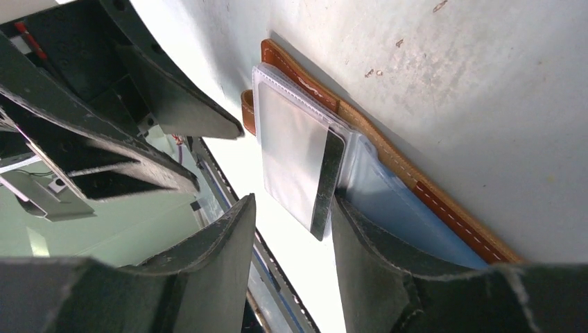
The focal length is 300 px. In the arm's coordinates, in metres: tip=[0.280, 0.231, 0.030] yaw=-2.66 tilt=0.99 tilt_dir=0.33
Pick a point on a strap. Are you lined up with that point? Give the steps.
Strap: at (480, 239)
Going straight down, the gripper lands at: (312, 190)
Error right in the image ~ 0.070 m
Error up in the image ~ 0.040 m (measured in the arm's xy plane; from this camera angle, the point appears below the landing spot)
Image right, in the arm's axes = (cos(yaw), sin(yaw)) = (cos(-2.66), sin(-2.66)) = (-0.886, -0.463)
Image up, in the arm's axes = (-sin(yaw), cos(yaw)) = (0.463, -0.886)
Move = error right * image right + error up * image up = 0.070 * (-0.886, -0.463) + 0.040 * (0.463, -0.886) = (-0.044, -0.068) m
New position = tip + move = (0.280, 0.231) + (-0.044, -0.068) = (0.236, 0.163) m
Distance to move = sqrt((-0.044)**2 + (-0.068)**2) = 0.081 m
Lined up (within 0.02 m)? 0.081 >= 0.02, so no
